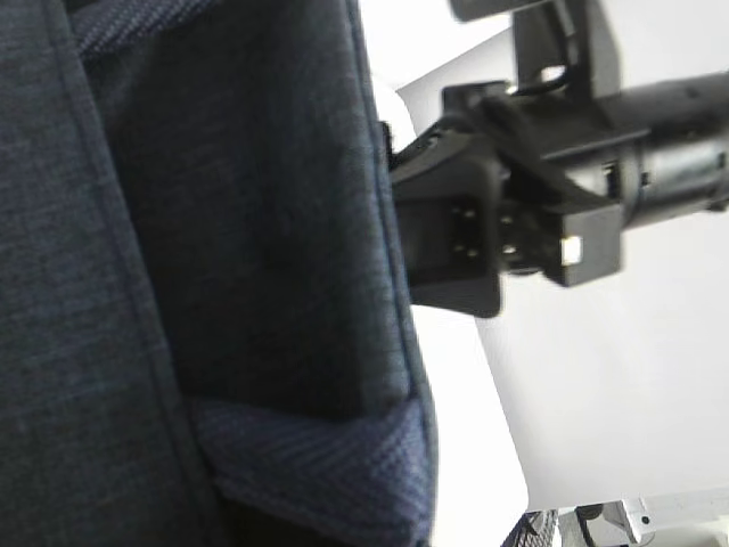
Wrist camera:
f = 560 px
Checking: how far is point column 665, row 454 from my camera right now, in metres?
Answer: approximately 0.695 metres
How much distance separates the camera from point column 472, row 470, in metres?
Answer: approximately 0.581 metres
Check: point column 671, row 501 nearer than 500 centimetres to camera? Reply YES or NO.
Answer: YES
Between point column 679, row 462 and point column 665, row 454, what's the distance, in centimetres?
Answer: approximately 1.7 centimetres
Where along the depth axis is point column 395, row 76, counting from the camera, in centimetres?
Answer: approximately 80.2 centimetres
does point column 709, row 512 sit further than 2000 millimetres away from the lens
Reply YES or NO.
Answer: YES
